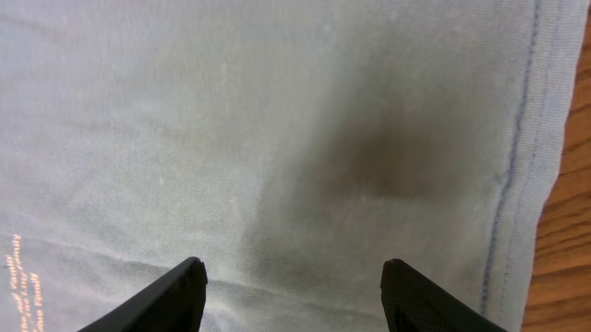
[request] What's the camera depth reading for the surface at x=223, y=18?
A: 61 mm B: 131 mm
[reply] B
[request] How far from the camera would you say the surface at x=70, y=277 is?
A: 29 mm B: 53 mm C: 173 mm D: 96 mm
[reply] C
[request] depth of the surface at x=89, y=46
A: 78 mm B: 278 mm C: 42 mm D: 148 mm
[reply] D
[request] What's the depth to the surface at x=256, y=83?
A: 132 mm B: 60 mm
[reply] A
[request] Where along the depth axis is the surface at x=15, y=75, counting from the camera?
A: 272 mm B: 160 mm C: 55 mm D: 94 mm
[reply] B
